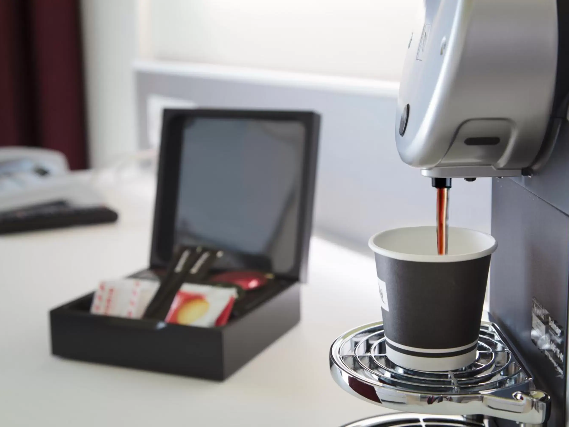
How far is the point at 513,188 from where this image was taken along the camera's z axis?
0.49 m

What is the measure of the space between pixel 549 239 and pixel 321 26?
836 mm

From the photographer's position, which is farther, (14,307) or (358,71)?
(358,71)

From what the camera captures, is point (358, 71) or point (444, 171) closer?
point (444, 171)

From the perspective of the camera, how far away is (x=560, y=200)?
0.40m

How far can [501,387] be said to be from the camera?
42cm

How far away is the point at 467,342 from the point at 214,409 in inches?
9.8

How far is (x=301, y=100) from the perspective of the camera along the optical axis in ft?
3.93

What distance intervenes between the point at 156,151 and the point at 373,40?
65cm

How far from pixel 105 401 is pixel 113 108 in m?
1.48

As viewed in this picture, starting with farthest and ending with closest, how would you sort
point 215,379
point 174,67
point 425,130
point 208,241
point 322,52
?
point 174,67, point 322,52, point 208,241, point 215,379, point 425,130

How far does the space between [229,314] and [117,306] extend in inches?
5.1

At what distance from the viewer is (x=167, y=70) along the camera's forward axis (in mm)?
1593

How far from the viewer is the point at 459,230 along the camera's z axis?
19.4 inches

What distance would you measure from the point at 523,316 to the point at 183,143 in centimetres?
62

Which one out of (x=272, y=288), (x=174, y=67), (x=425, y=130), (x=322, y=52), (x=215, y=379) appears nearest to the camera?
(x=425, y=130)

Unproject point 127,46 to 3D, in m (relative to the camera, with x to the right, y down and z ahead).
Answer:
(-0.42, -0.44, 1.80)

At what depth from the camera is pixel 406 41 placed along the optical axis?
1.00m

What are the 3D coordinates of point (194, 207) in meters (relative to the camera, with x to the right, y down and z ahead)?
(-0.13, -0.01, 0.96)

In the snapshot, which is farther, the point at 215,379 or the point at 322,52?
the point at 322,52

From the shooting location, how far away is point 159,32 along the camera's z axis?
1.68 metres

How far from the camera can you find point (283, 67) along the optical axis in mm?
1285

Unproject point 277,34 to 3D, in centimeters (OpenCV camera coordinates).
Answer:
(-1, -34, 128)
